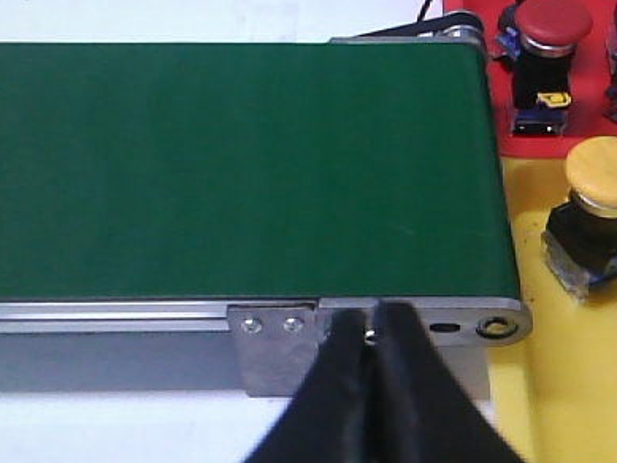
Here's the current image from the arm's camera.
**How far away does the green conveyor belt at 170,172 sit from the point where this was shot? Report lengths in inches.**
13.3 inches

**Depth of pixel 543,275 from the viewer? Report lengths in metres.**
0.375 metres

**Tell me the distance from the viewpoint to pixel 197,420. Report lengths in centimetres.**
34.7 centimetres

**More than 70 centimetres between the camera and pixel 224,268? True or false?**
false

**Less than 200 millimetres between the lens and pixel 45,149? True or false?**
false

